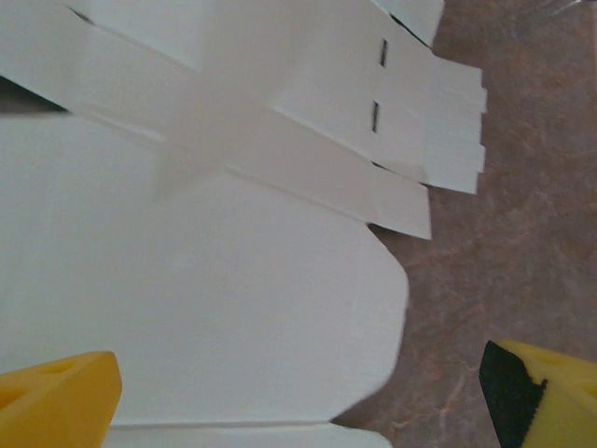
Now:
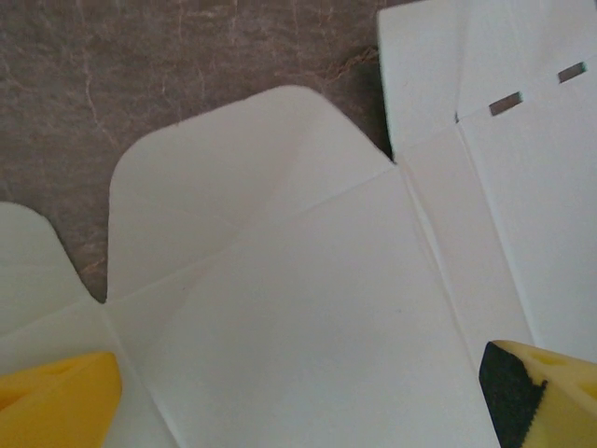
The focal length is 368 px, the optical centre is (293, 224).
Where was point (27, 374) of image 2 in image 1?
on the gripper
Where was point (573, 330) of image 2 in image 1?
[315, 209]
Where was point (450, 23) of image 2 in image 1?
out of view
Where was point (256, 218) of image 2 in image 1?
out of view
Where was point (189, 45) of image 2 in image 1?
out of view
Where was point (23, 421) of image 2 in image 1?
on the gripper
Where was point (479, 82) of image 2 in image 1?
out of view
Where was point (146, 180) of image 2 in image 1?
out of view
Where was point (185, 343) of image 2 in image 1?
out of view
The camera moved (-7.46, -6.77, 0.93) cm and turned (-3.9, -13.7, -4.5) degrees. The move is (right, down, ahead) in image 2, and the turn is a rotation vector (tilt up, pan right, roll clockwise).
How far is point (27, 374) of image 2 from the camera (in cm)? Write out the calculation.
Match in image 1: it moves with the camera, so can't triangulate
Estimated depth ≈ 7.7 cm
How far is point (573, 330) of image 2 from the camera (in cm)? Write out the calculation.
Match in image 1: (315, 209)
Lens distortion: small
Corrected for the turn = (315, 209) rotated by (3.9, 13.7, 4.5) degrees = (409, 188)
Disparity in x = 409 − 573 = -164 px
Pixels from centre = 409 − 293 = 116 px
Depth = (focal length × move right − pixels from centre × move ahead) ÷ disparity = (368 × (-7.46) − 116 × 0.93) ÷ (-164) = (-2745.28 − 107.88) ÷ (-164) = -2853.16 ÷ (-164) = 17.4 cm
